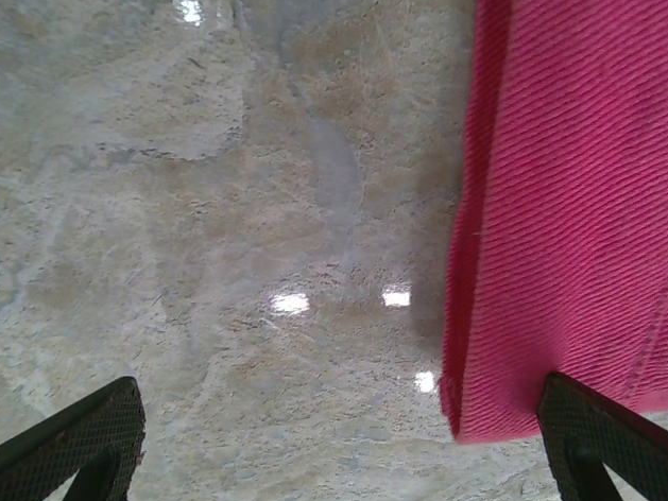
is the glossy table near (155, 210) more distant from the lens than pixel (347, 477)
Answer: no
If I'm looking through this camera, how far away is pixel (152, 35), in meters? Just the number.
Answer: 0.076
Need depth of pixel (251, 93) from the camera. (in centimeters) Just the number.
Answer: 8.3
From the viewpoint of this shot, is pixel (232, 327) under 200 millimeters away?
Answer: yes
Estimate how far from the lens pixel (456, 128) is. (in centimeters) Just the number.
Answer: 8.9
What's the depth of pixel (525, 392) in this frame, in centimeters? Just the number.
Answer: 10.0
